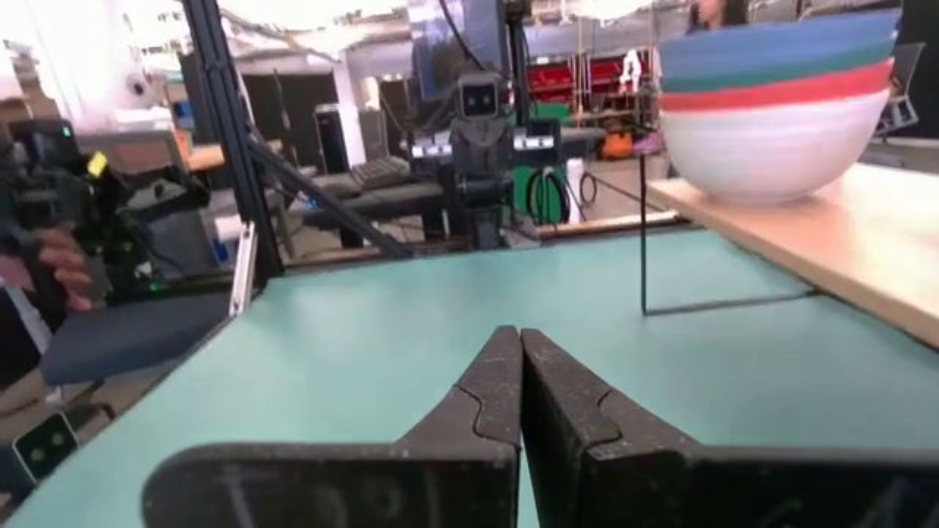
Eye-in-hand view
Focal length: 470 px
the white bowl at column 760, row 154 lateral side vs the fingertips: right
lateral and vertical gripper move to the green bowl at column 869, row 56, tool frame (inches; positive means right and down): (9.4, -3.0)
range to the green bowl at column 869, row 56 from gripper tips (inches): 13.2
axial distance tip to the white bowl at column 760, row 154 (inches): 9.4
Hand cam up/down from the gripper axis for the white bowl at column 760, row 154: up
